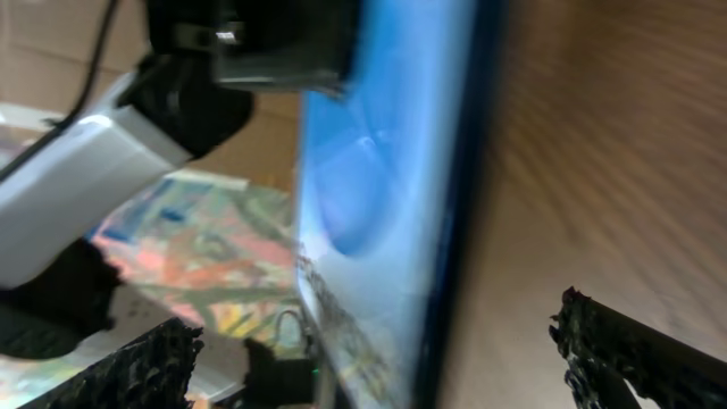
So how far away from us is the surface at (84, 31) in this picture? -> 69.6 centimetres
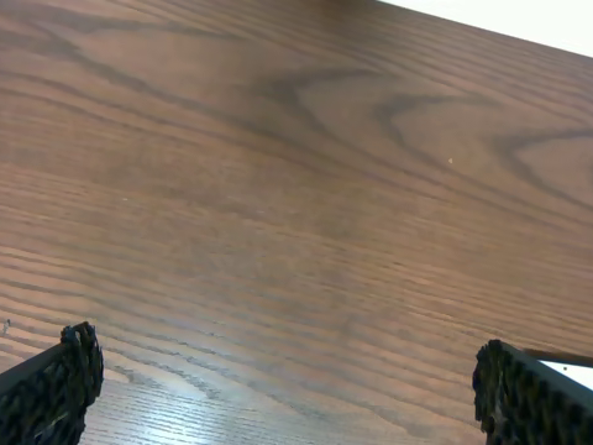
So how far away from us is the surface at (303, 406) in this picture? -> 31.2 centimetres
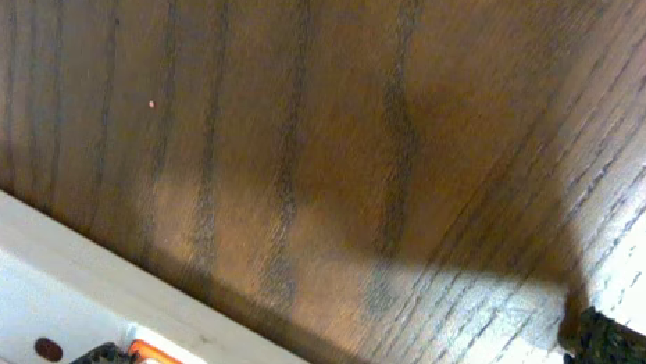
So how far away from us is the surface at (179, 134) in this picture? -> 10.4 centimetres
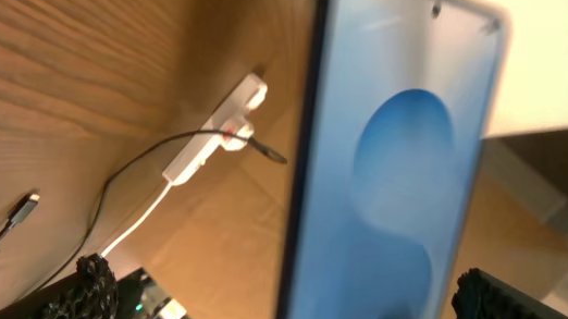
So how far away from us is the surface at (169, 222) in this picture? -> 83.8 centimetres
